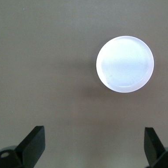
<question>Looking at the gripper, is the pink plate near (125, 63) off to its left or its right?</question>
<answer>Right.</answer>
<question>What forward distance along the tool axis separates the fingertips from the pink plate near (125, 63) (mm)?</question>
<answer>Approx. 401 millimeters.</answer>
